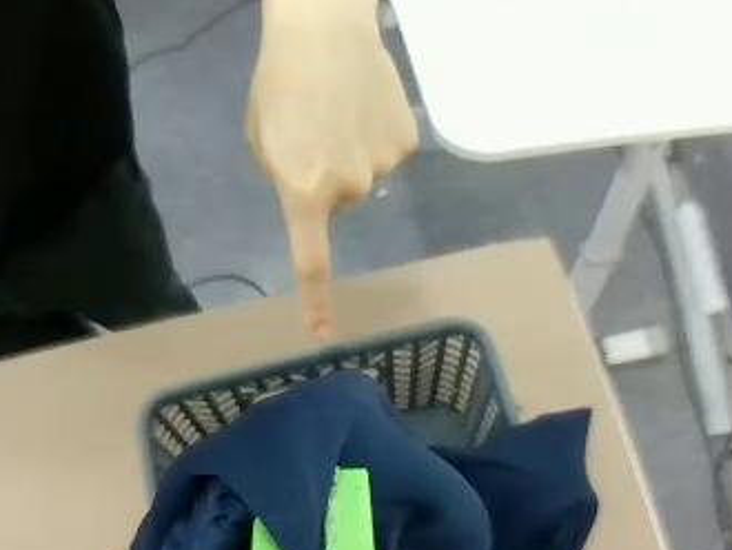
Of the surface at (236, 229) and the surface at (631, 89), the one farther from the camera is the surface at (236, 229).
In the real scene, the surface at (47, 544) and the surface at (134, 367) are separated by 15.6cm, point to point.
Relative to the surface at (584, 7), the surface at (209, 7) is further back by 126.8cm.
As far as I can tell, the surface at (134, 367) is 62.3cm from the camera.
Ranking the surface at (47, 544) and the surface at (682, 225) by depth, the farther comes out as the surface at (682, 225).
